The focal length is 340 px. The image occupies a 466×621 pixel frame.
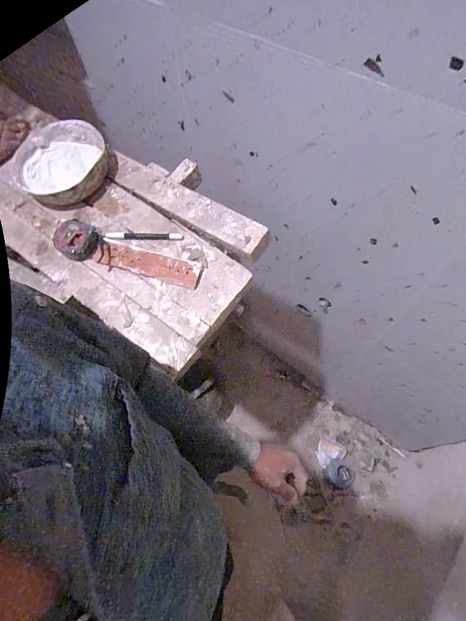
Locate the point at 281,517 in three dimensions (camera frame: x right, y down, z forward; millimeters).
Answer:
(195, 836, 1360)

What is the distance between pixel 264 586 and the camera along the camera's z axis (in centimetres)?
122.5

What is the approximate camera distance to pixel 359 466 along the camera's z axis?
1.355m

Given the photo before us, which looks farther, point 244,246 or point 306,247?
point 306,247

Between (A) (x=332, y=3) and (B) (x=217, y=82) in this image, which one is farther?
(B) (x=217, y=82)

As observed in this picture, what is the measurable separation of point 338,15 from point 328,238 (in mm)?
414

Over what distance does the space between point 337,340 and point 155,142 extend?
795 millimetres

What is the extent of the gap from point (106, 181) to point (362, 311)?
66.3 centimetres

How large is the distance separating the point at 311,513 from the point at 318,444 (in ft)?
0.850

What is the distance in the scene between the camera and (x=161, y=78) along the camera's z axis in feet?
2.345

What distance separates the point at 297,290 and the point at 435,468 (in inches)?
33.93

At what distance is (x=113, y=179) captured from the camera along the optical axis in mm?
676

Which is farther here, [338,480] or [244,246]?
[338,480]

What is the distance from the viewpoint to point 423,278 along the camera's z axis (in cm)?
63.9

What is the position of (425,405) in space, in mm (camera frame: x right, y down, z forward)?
(567, 279, 991)

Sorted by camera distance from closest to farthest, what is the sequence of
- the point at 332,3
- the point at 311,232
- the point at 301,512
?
the point at 332,3
the point at 311,232
the point at 301,512

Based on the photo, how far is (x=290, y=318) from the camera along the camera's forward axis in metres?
1.144

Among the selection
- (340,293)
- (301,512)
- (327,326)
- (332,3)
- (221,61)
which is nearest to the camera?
(332,3)

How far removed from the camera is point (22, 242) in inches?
25.04

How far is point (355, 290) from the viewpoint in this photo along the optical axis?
2.659ft

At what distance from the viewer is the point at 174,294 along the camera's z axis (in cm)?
57.9

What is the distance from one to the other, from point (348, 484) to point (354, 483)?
0.065 meters

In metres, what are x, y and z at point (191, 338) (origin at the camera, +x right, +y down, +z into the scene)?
(-0.067, 0.046, 0.547)
